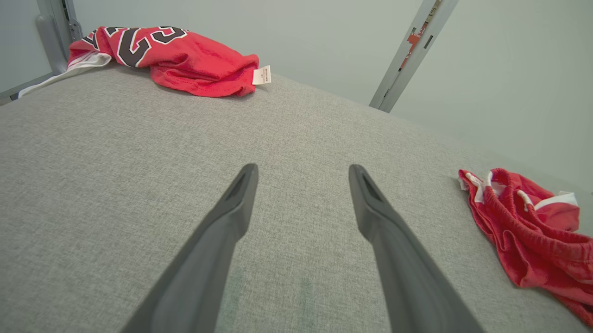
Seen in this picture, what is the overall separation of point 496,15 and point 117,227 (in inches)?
33.65

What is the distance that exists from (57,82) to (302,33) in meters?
0.55

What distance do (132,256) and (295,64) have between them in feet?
2.14

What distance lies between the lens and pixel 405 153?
0.31 m

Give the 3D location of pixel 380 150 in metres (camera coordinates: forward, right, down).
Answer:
(0.300, 0.112, -0.012)

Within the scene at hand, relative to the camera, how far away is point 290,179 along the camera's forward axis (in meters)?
0.22

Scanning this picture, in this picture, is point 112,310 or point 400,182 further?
point 400,182

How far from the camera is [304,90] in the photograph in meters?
0.39

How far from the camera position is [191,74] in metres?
0.28

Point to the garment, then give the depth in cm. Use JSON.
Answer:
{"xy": [533, 227], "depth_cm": 21.1}

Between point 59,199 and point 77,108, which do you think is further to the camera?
point 77,108

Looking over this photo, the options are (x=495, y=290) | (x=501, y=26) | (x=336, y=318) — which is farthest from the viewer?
(x=501, y=26)

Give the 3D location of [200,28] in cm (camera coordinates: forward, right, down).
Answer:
(65.0, -28.1, -38.6)

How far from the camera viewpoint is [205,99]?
0.923 ft

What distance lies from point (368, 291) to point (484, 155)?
0.40 m

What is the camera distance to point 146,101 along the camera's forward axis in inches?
9.86

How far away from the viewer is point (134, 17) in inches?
25.62

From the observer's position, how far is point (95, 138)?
0.19 m
